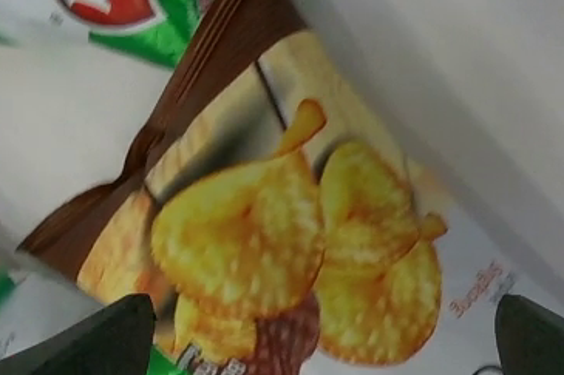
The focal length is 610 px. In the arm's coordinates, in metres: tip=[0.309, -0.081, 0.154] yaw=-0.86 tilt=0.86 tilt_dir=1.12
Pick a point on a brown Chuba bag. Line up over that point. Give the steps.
Brown Chuba bag: at (325, 284)
Spot straight below the gripper: (408, 264)
Error right in the picture ~ -0.027 m
Error up in the picture ~ -0.007 m
Picture right, in the arm's axes = (cos(yaw), sin(yaw)) = (cos(-0.86), sin(-0.86)) = (0.652, -0.758)
Picture up, in the arm's axes = (-sin(yaw), cos(yaw)) = (0.758, 0.652)
Move = error right * picture right + error up * picture up = -0.027 * (0.652, -0.758) + (-0.007) * (0.758, 0.652) = (-0.023, 0.016) m
New position = tip + move = (0.309, -0.081) + (-0.023, 0.016) = (0.286, -0.065) m
Length of the move = sqrt((-0.023)**2 + 0.016**2) = 0.028 m
Lined up before the move (within 0.02 m)? 0.028 >= 0.02, so no
